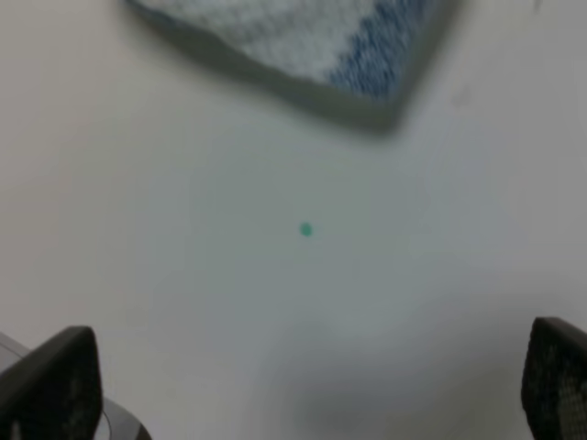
- In three-dimensional space, how far apart are the spot at (5,298) and the spot at (535,198), in meters?
- 0.297 meters.
- what's the real distance the spot at (430,94) to the spot at (548,343)
I need it in meters.
- 0.212 meters.
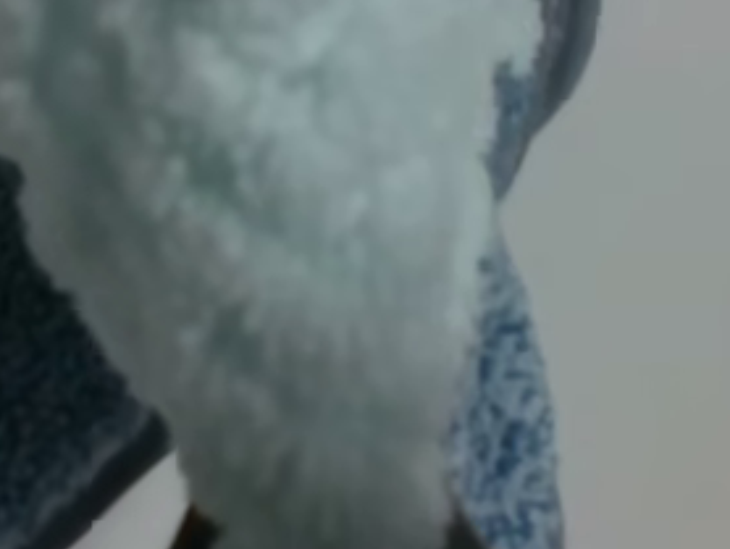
- In three-dimensional space, how far apart are the spot at (644,547) and the spot at (723,424), in meters?
- 0.027 meters.
- what's the real distance the spot at (594,287) to the spot at (728,461)
I need it in meters.
- 0.054 meters.
